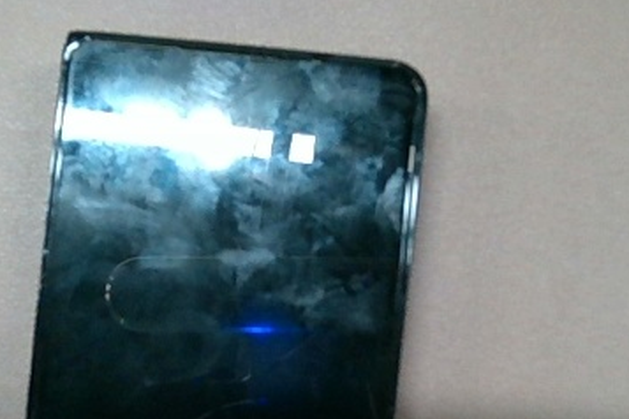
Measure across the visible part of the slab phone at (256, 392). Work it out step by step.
Real size ≈ 6.9 cm
Edges: (33, 370), (394, 407)
Size in the image = √((394 − 33)² + (407 − 370)²) = 363 px
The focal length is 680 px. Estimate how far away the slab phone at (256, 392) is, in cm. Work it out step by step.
Distance from the camera = focal length × real size / size in the image = 680 × 6.9 / 363 = 12.9 cm
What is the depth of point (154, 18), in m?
0.149
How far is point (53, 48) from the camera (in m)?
0.149
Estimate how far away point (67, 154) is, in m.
0.129
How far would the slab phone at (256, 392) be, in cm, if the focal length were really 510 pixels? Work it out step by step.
Distance from the camera = focal length × real size / size in the image = 510 × 6.9 / 363 = 9.7 cm
